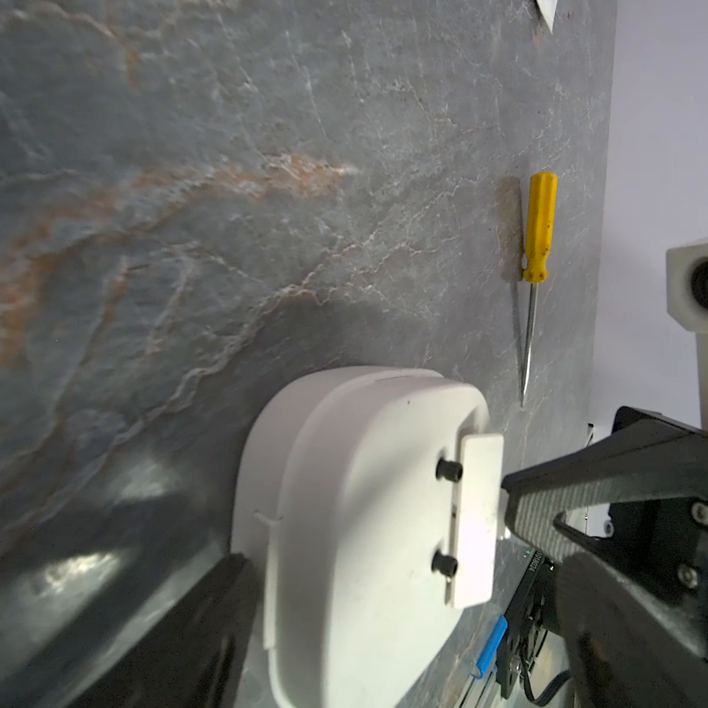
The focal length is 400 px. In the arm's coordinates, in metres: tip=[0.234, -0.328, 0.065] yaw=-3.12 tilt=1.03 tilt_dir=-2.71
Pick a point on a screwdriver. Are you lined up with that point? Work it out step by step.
Screwdriver: pixel (543, 183)
Spot straight below the gripper: (377, 563)
Offset right in the image ≈ 0.203 m
Offset up in the image ≈ 0.131 m
Image right, in the arm's axes = (cos(yaw), sin(yaw)) = (cos(-3.12), sin(-3.12)) = (-1.000, -0.022)
Image up, in the arm's axes = (-sin(yaw), cos(yaw)) = (0.022, -1.000)
Move = offset right * image right + offset up * image up = 0.203 * (-1.000, -0.022) + 0.131 * (0.022, -1.000) = (-0.200, -0.135) m
Goal = tip + move = (0.234, -0.328) + (-0.200, -0.135) = (0.034, -0.463) m
Length of the move = sqrt((-0.200)^2 + (-0.135)^2) = 0.241 m
Lined up (within 0.02 m)? 0.241 >= 0.02, so no
